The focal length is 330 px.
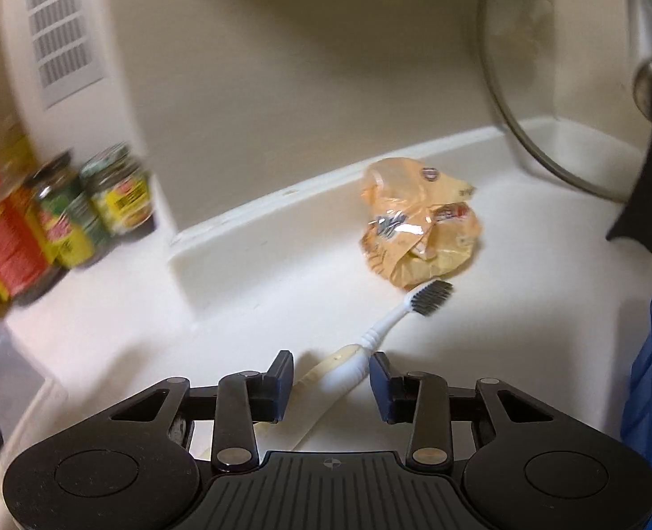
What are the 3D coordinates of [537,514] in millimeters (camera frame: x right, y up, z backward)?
(34, -40, -34)

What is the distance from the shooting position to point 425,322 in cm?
19.0

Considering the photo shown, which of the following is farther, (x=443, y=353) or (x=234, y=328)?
(x=234, y=328)

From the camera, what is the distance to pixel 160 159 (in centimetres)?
16.9

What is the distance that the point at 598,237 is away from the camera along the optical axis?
22.7 cm

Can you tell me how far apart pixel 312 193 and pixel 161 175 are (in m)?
0.097

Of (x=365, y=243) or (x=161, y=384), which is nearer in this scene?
(x=161, y=384)

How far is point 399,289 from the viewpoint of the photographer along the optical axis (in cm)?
21.2

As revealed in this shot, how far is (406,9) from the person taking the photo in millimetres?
186

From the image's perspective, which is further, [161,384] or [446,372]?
[446,372]

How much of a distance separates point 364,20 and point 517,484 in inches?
9.62

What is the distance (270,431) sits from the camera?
0.147 meters

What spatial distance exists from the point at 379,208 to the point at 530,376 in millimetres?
131

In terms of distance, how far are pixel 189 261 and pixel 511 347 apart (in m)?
0.198

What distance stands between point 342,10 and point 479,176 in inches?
7.98

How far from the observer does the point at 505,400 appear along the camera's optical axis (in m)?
0.077

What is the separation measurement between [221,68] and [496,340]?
0.723ft

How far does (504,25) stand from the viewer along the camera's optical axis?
0.749 ft

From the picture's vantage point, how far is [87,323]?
0.768 ft

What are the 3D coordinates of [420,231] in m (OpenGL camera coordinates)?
(0.054, 0.019, -0.185)

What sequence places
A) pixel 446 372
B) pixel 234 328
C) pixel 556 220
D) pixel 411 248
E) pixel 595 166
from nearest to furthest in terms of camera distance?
pixel 446 372
pixel 411 248
pixel 234 328
pixel 556 220
pixel 595 166

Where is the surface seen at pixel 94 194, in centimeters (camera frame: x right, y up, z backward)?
(-24.5, 7.8, -28.7)

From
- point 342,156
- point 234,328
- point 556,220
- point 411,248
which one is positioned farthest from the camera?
point 556,220
